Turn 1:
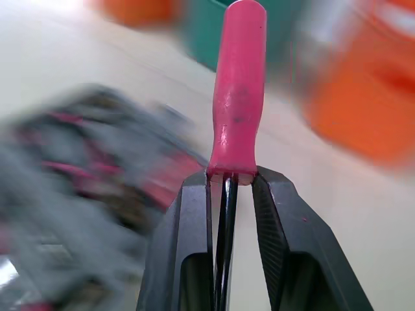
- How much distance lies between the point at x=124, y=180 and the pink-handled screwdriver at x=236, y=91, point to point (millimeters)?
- 154 millimeters.
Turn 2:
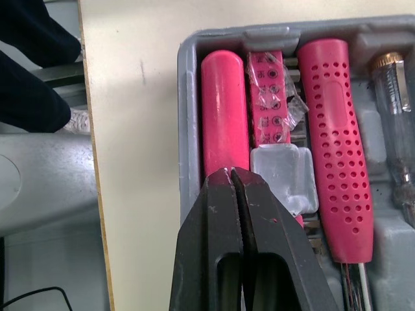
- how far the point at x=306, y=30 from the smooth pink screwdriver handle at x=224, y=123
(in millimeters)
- 55 millimeters.
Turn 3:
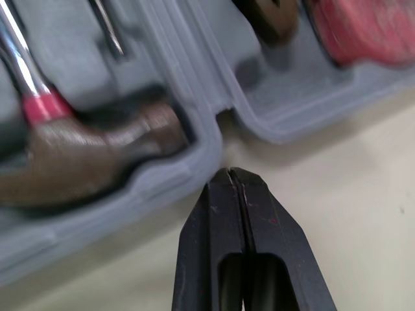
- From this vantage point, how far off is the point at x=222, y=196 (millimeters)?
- 76 millimeters.
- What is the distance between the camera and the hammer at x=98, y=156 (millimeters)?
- 78 millimeters.
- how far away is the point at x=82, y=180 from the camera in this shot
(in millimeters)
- 78 millimeters.
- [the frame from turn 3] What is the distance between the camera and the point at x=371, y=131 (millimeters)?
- 106 millimeters.
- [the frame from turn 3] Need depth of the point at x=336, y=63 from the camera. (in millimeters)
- 104 millimeters.
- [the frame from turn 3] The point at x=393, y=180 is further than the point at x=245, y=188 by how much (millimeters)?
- 27 millimeters.
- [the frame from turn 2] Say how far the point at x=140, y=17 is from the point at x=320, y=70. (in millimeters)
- 104 millimeters.
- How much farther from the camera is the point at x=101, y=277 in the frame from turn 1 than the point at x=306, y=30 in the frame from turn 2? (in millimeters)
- 63 millimeters.
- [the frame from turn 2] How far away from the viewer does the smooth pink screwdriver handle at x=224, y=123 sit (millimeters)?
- 105 millimeters.
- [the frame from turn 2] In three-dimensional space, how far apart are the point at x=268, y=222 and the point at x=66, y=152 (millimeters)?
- 244 millimeters.
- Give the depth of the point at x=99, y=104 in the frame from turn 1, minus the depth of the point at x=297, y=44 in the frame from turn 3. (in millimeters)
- 175 millimeters.
